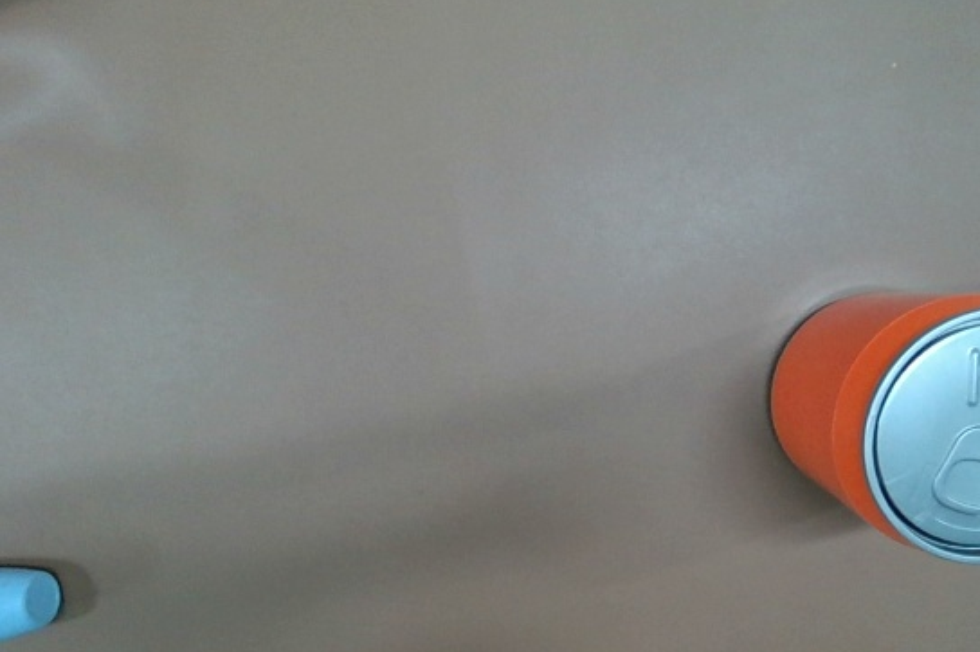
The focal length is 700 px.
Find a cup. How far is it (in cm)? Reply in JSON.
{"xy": [27, 602], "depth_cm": 63.5}
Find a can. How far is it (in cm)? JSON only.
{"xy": [955, 433], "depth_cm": 43.4}
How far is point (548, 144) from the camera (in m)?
0.599
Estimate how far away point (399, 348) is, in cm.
63.6
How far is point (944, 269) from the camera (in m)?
0.613
